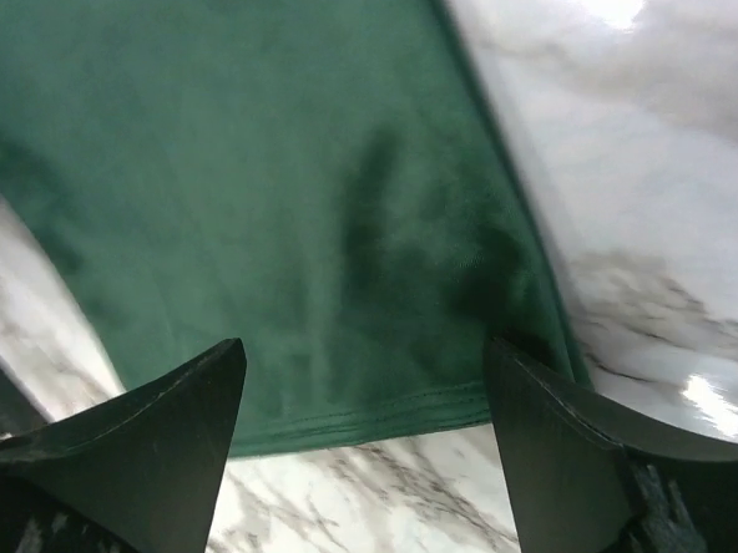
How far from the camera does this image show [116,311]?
26.3 cm

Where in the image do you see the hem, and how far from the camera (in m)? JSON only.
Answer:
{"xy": [367, 431], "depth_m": 0.195}

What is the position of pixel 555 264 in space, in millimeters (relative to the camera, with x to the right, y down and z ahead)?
(51, -3, 132)

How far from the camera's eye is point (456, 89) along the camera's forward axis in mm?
128

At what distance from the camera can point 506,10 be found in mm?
117

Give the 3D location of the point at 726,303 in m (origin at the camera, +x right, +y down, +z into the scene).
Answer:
(0.086, 0.006, 0.114)

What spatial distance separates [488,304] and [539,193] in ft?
0.119

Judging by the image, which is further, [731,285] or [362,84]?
[362,84]

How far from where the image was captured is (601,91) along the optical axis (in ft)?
0.368

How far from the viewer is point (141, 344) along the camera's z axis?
0.263 m

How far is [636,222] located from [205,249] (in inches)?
6.36

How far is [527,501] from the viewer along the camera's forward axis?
10.6 centimetres

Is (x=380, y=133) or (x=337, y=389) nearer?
(x=380, y=133)

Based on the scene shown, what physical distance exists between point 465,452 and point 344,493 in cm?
7.4

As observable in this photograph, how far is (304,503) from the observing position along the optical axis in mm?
239

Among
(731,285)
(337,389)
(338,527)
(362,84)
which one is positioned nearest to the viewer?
(731,285)

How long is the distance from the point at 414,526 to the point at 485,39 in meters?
0.183

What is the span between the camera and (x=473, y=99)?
0.127 metres
